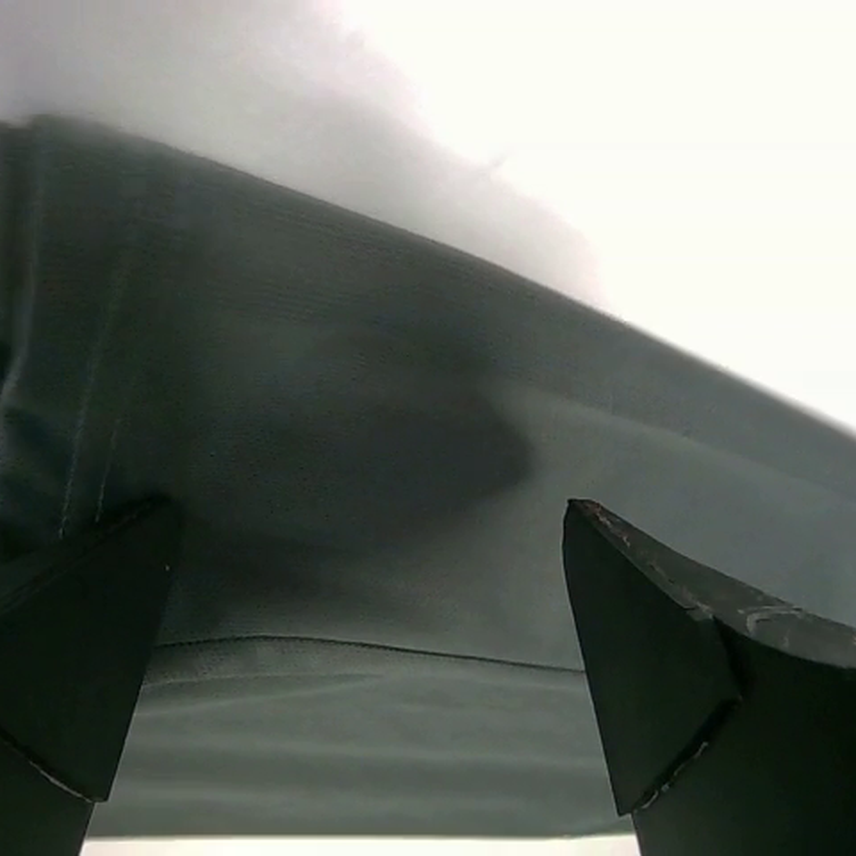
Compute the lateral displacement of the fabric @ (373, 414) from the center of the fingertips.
Right: 0.2 cm
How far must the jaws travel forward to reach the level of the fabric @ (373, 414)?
Roughly 1.1 cm
